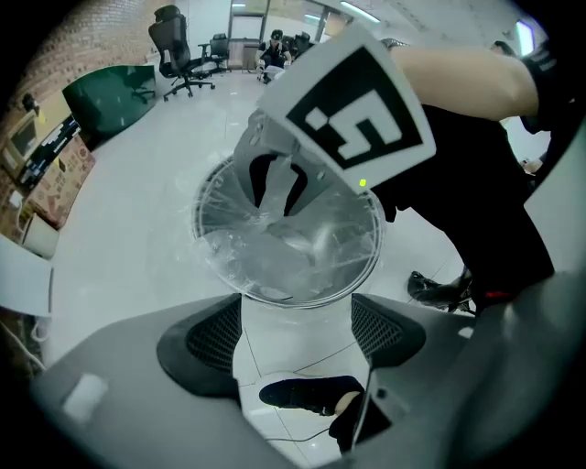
[INFO] 3D dist point (263,326) to point (169,210): 0.523 m
[INFO] point (419,280) observed depth: 0.430 m
[INFO] range to point (169,210): 0.416 m
